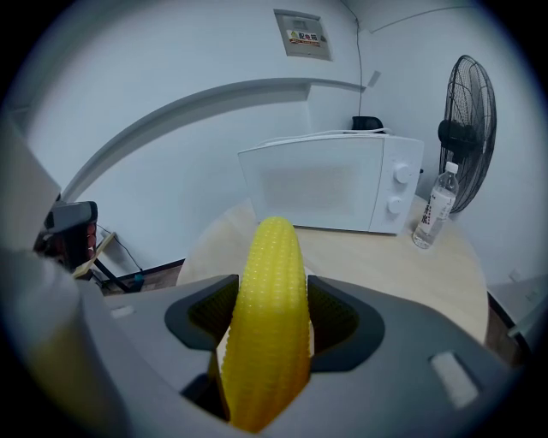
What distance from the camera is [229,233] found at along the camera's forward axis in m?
0.47

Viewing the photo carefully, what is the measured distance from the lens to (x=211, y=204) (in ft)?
3.84

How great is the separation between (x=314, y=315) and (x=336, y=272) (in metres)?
0.23

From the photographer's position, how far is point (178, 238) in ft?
4.01

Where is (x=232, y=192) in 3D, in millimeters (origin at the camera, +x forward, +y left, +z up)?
(1172, 395, 208)

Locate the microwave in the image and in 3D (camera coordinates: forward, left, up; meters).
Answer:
[330,192], at (0.303, -0.137, 0.053)

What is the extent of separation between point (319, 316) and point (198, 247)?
1.585 ft

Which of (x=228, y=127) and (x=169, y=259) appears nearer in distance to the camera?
(x=228, y=127)

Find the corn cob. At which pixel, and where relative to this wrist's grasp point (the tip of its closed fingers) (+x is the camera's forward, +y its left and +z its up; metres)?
(275, 256), offset (-0.020, -0.007, 0.024)

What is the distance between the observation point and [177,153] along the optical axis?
877mm

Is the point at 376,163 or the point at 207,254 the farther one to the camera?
the point at 207,254

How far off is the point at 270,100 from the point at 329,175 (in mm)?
1069

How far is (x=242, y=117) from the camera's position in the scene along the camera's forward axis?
0.90 metres

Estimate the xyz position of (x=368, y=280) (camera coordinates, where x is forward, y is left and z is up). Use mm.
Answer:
(220, -199, -140)

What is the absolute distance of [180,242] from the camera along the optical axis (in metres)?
1.25

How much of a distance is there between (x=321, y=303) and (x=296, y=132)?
129.8 cm

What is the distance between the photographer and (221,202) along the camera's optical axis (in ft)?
3.89

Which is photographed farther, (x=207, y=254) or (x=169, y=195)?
(x=169, y=195)

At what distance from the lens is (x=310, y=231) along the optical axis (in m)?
0.39
